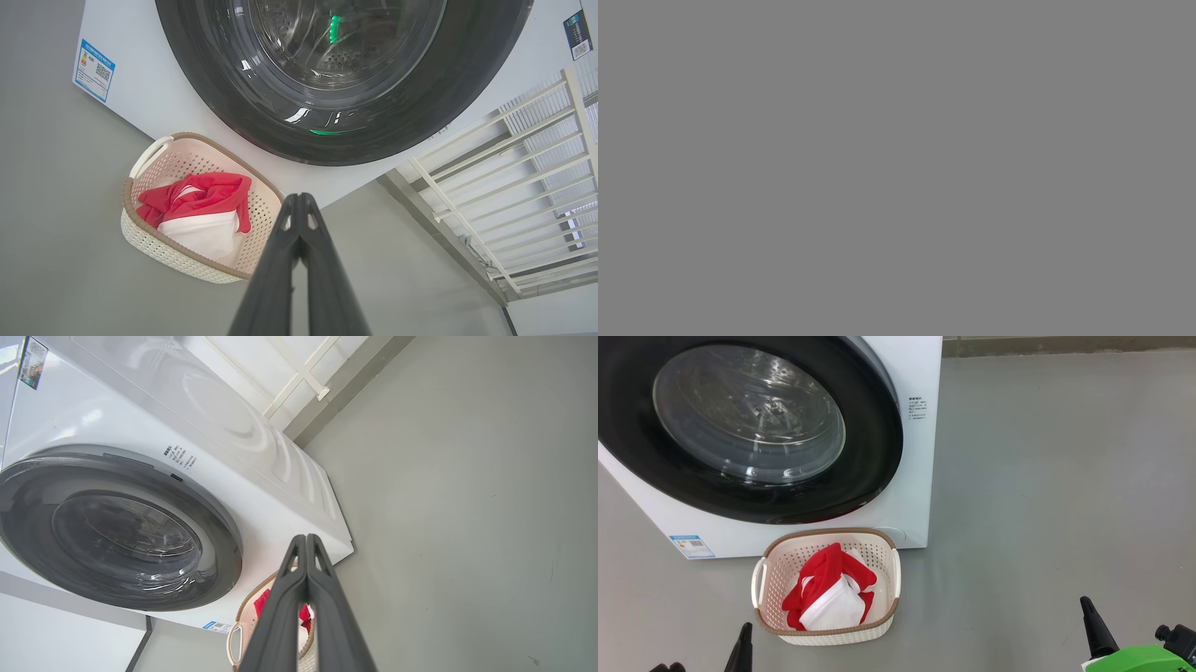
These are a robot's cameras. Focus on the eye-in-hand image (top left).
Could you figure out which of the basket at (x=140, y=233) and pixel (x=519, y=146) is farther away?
pixel (x=519, y=146)
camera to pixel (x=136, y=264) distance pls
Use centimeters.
40.4 cm
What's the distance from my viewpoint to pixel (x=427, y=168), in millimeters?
1628 mm
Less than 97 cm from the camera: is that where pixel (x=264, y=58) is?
yes
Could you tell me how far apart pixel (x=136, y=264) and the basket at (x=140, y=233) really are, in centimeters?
8.5 cm
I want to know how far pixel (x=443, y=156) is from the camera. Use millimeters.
1542 mm
